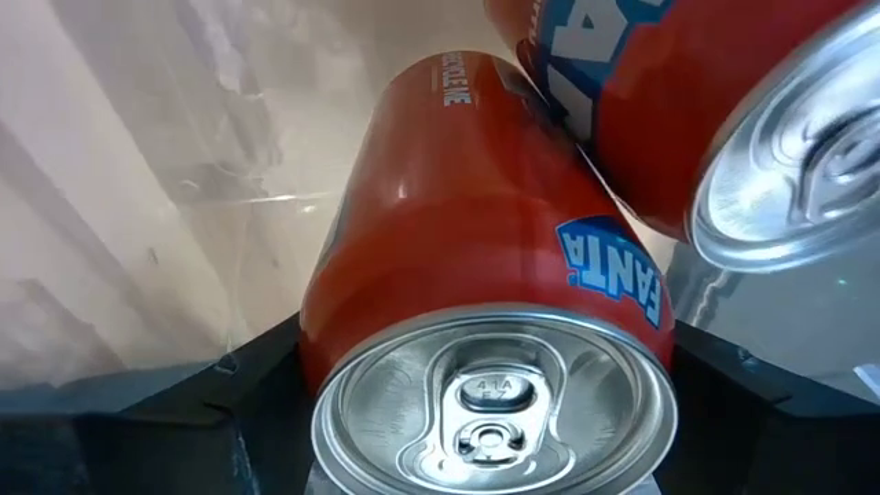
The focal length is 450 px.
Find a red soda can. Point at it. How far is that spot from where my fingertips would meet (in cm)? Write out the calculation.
Where the fingertips would meet: at (480, 323), depth ~ 10.9 cm
Red soda can: at (487, 321), depth ~ 6.2 cm
Forward = object depth - fingertip depth = 6.2 - 10.9 = -4.7 cm
Right of the fingertips ~ -0.4 cm
Down from the fingertips ~ -0.8 cm
Total distance = sqrt(forward**2 + right**2 + down**2) = sqrt((-4.7)**2 + (-0.4)**2 + (-0.8)**2) = 4.8 cm
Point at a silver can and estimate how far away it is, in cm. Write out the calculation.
Pixel: (497, 399)
Edge pixels: (318, 400), (673, 400)
Size in pixels = 673 - 318 = 355 px
Real size ~ 5.7 cm
Depth = focal length * real size / size in pixels = 450 * 5.7 / 355 = 7.2 cm
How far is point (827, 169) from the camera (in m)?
0.069
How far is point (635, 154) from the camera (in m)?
0.078
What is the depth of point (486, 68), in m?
0.118
